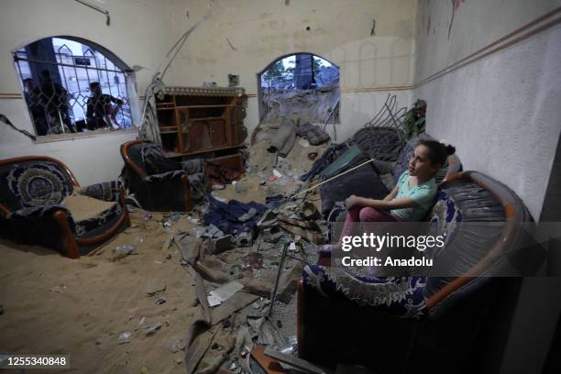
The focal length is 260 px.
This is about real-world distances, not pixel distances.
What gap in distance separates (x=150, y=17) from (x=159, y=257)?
4347 millimetres

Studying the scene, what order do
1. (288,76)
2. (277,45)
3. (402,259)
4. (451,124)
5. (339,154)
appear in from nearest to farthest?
(402,259)
(451,124)
(339,154)
(277,45)
(288,76)

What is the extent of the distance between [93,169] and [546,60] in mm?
4654

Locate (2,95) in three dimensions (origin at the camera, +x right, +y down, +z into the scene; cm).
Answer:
(-299, -98, 284)

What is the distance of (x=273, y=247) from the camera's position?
105 inches

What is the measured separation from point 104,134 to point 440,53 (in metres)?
4.44

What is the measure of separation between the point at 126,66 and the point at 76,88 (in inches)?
34.7

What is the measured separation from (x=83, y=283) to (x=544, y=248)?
2.84 meters

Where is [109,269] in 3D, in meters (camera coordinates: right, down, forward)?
(-1.52, 0.73, 2.35)

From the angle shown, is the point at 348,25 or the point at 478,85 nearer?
the point at 478,85

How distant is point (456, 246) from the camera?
1044mm

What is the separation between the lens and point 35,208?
7.52ft

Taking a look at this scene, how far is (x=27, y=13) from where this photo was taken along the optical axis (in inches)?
118

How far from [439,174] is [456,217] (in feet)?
3.01

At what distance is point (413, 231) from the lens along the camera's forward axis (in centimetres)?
167

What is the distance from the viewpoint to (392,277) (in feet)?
4.83

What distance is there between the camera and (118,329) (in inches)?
68.4

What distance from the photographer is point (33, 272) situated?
2184 mm

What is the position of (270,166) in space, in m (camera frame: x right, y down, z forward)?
(-0.19, -0.41, 5.20)

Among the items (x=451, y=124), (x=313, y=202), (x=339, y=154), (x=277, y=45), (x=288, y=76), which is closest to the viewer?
(x=451, y=124)

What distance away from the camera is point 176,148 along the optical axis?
4.66 metres

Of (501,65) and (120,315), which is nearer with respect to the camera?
(501,65)

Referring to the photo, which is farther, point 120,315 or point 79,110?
point 79,110
